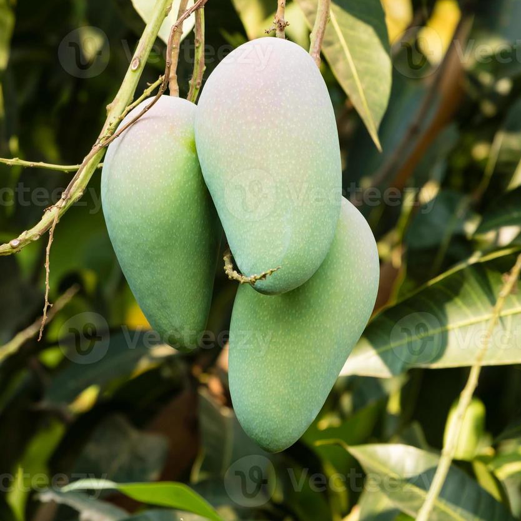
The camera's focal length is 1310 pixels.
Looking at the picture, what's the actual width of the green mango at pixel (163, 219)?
about 0.056 m
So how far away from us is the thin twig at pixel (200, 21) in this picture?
about 0.697 m
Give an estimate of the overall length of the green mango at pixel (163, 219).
about 0.129 m
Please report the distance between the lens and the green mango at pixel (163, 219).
about 0.660 m
